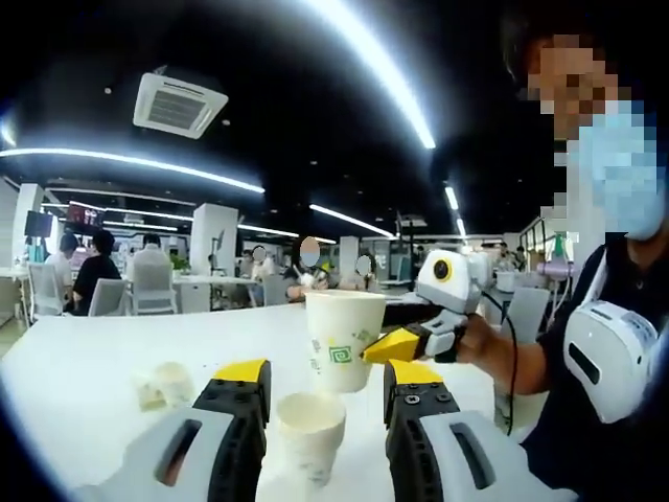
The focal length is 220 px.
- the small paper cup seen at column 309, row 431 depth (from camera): 145 mm
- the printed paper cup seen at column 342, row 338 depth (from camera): 157 mm
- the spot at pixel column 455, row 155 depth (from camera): 2604 mm
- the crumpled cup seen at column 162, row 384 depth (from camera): 221 mm
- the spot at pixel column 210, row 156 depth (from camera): 2813 mm
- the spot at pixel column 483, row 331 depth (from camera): 226 mm
